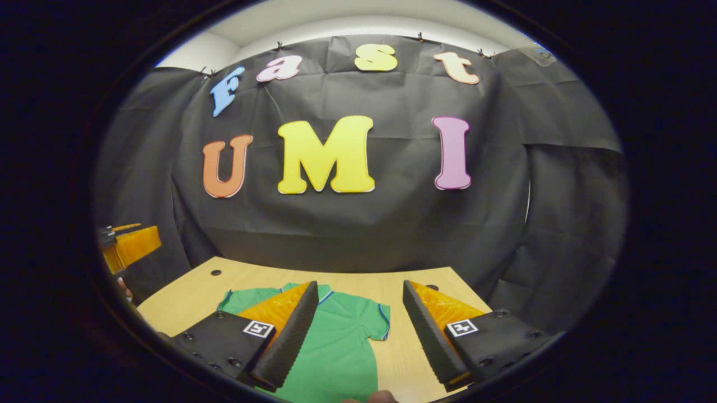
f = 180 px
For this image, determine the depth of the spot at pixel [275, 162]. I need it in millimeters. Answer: 596 millimeters.
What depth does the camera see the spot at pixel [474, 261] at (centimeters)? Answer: 64.5 centimeters.
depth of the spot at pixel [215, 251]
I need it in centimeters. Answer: 63.3 centimeters.
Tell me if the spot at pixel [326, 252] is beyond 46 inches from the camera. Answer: No.
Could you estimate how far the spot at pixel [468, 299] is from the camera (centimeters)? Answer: 41.3 centimeters.
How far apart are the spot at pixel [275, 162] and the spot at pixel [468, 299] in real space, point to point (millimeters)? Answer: 853 millimeters.
